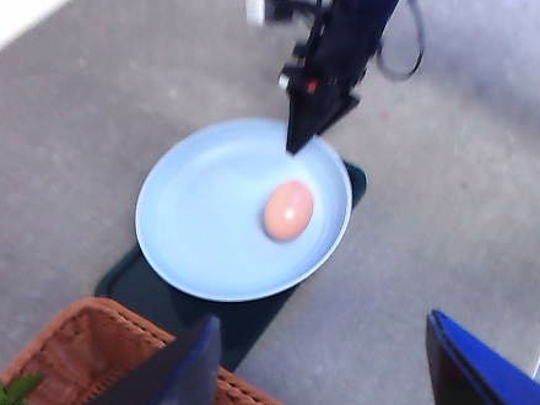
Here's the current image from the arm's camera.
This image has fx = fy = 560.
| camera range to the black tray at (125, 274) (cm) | 55.5 |
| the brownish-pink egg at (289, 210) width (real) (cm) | 4.8 |
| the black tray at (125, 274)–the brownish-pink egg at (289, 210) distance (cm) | 17.4 |
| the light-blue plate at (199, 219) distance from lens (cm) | 58.7 |
